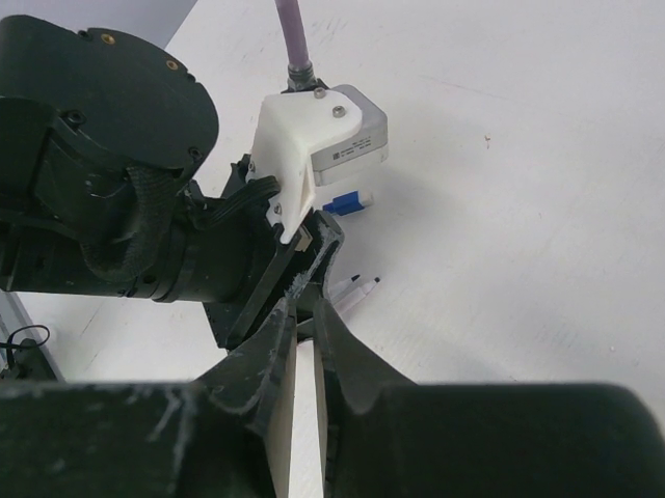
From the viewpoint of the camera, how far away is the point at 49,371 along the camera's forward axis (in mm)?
492

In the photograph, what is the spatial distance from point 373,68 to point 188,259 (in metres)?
0.292

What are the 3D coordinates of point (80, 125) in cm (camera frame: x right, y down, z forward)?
(-7.3, -3.6, 12.6)

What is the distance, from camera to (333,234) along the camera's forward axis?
23.1 cm

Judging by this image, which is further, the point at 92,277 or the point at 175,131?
the point at 92,277

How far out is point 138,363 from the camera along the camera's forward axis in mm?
432

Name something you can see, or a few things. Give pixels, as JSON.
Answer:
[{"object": "small greyish pen cap", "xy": [304, 328]}]

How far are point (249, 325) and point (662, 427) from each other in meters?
0.224

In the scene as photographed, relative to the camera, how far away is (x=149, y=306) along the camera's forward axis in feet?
1.482

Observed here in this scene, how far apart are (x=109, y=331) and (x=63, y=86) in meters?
0.401

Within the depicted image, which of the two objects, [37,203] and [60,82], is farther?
[37,203]

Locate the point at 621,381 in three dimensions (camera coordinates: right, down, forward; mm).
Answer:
(161, 74, 256)

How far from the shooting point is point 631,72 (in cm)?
31.2

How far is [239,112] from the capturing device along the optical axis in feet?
1.604

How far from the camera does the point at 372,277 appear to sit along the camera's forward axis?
0.347 m

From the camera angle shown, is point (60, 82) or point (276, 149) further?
point (276, 149)

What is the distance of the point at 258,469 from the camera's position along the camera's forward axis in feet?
0.198

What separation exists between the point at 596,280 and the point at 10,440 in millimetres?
308
